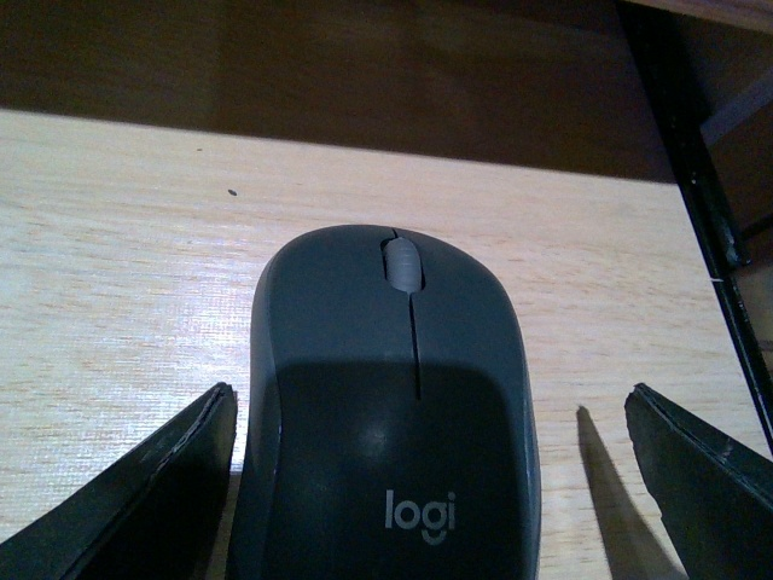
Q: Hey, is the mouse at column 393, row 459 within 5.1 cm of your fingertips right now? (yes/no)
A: Yes.
